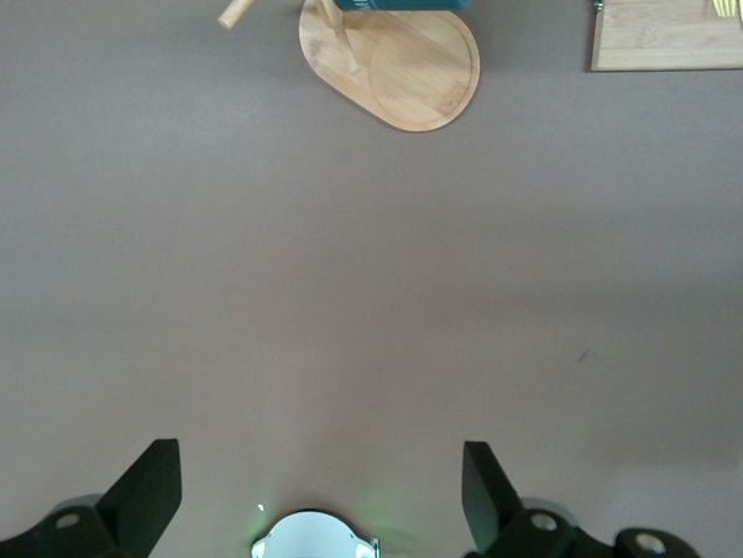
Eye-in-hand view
remaining stroke from fingertips to the handle at (228, 16) (cm): 17.5
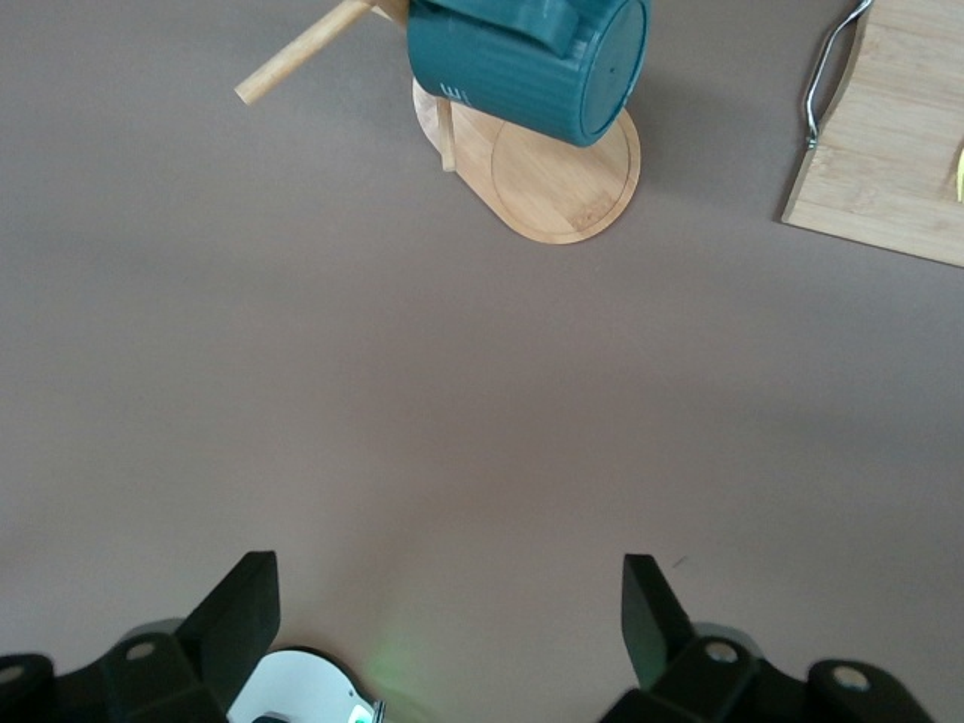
remaining stroke from fingertips to the dark teal mug (cm): 11.1
